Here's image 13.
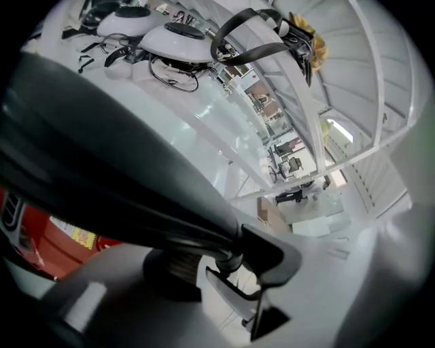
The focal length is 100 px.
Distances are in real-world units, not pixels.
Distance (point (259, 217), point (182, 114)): 183 cm.
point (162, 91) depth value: 29 cm.
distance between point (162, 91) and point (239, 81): 472 cm.
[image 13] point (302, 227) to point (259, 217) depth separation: 58 cm.
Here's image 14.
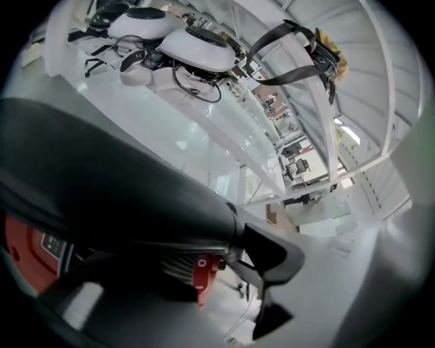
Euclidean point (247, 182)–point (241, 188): 20 cm.
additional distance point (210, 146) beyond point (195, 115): 69 cm.
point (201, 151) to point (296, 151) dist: 442 cm.
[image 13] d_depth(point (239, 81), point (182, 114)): 297 cm.
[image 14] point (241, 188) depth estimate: 113 cm.
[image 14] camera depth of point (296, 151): 369 cm.
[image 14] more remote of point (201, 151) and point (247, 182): Point (247, 182).
